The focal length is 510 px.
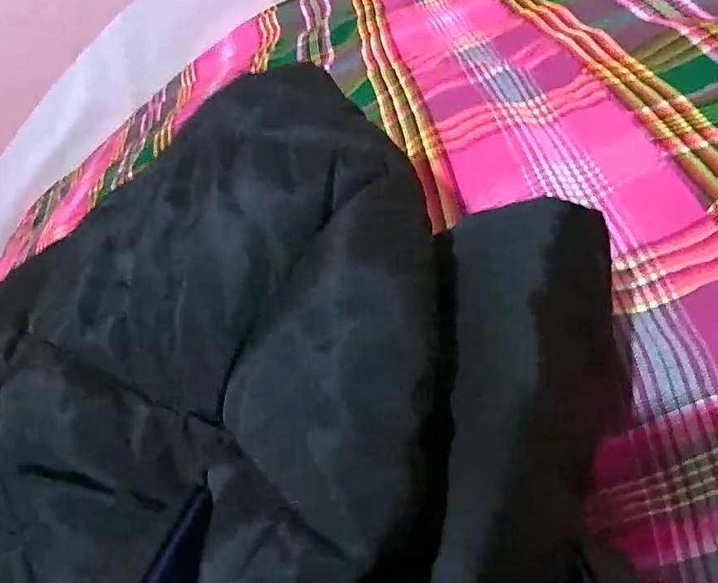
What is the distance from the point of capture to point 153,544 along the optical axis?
0.082 meters

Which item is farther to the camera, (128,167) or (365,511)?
(128,167)

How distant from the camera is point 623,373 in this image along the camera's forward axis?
138 millimetres

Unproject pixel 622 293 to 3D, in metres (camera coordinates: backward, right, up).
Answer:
(-0.155, 0.089, 0.002)

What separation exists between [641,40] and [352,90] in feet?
0.693

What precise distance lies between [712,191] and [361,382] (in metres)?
0.154

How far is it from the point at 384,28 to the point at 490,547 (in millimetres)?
454

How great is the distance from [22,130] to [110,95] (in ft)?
0.673

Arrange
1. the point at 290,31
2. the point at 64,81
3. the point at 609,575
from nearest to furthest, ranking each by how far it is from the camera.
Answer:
the point at 609,575 → the point at 290,31 → the point at 64,81

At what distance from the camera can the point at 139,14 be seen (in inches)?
25.18

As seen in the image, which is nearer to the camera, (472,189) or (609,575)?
(609,575)

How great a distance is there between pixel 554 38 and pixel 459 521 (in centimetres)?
30.3

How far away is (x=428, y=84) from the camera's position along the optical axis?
31.0cm

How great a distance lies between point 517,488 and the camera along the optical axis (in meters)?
0.089

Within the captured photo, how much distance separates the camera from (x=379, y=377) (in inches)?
4.14

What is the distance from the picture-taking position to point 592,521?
0.388ft

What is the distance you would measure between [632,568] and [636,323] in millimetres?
92

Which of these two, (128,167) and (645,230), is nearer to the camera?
(645,230)

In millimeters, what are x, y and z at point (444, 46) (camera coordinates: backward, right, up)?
(-346, 62, 187)

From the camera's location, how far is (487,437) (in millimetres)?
98

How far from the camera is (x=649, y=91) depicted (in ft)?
0.678

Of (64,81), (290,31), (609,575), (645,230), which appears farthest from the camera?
(64,81)

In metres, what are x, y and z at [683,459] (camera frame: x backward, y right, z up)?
(-0.113, 0.090, -0.043)
